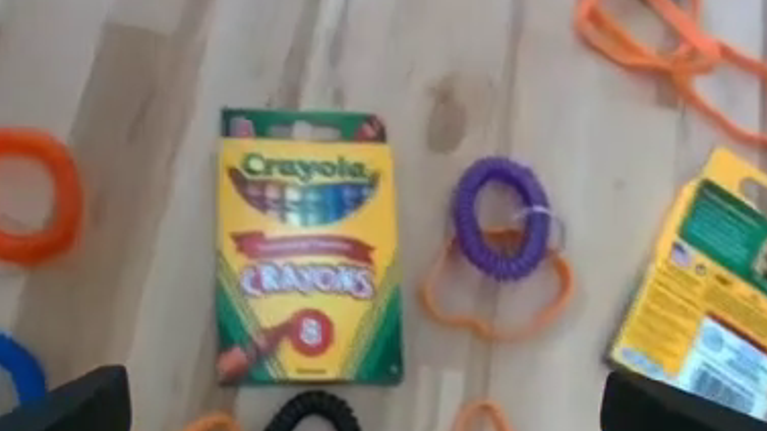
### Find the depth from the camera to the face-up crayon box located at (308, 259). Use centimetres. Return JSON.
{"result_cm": 26.3}

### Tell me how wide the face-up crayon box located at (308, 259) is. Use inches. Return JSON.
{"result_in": 2.9}

